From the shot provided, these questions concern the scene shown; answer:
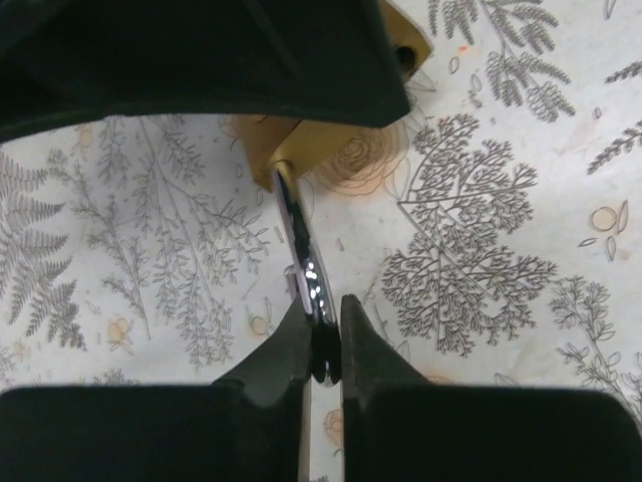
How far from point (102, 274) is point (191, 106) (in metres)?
0.169

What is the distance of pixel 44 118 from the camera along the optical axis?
0.282 feet

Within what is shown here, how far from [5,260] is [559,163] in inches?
12.16

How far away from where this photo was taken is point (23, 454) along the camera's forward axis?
0.103 feet

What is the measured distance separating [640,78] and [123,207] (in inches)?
8.82

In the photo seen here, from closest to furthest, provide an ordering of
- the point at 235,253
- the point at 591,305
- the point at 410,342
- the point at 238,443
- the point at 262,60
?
1. the point at 238,443
2. the point at 262,60
3. the point at 591,305
4. the point at 410,342
5. the point at 235,253

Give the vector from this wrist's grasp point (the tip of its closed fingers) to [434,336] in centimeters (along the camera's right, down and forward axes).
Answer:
(4.0, 1.5, 1.1)

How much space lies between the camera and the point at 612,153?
0.132 m

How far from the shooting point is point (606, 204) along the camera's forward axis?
133mm

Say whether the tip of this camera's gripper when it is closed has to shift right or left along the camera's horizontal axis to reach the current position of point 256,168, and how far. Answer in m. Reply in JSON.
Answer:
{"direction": "left", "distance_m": 0.024}

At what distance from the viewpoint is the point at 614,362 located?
0.443ft

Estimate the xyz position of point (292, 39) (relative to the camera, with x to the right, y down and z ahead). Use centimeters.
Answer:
(-0.6, -4.6, 9.8)

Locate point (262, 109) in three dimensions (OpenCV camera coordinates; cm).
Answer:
(-1.5, -3.3, 10.8)

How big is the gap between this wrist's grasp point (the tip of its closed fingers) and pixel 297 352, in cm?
5.8

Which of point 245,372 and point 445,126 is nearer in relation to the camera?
point 245,372

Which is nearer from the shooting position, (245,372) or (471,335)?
(245,372)

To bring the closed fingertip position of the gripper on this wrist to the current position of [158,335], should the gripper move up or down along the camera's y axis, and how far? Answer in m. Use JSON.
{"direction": "down", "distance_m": 0.028}

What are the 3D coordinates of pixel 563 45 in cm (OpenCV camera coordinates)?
(7.8, -6.3, 13.6)

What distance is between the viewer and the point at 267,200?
187 mm

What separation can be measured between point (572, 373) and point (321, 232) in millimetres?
104

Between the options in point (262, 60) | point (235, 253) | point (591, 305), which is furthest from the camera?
point (235, 253)

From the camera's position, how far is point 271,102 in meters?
0.109

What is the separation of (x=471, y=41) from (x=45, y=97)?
12.9cm

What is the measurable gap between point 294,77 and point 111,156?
158 mm

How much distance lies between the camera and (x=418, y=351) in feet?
0.535

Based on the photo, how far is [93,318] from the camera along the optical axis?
0.792 feet
